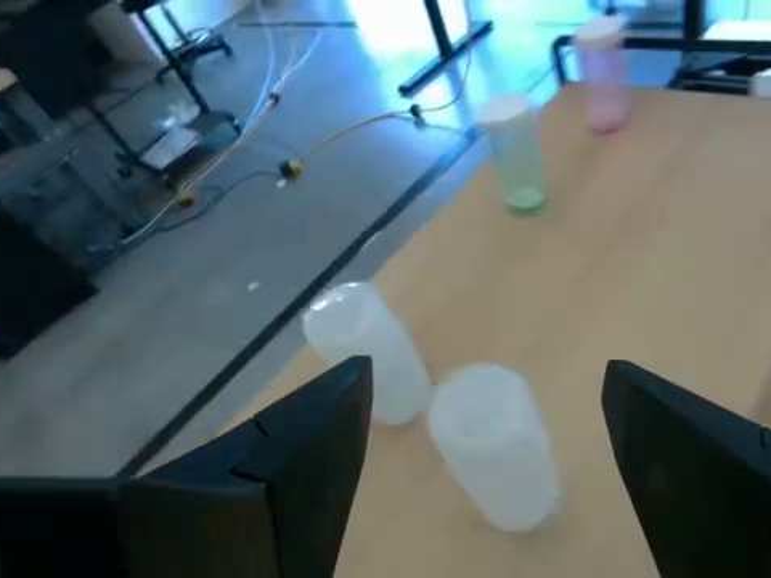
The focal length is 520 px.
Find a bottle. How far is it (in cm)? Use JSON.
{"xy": [601, 32], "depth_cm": 28.2}
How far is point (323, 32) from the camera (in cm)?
369.0
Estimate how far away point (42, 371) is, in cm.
207.0
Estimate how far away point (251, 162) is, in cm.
273.0
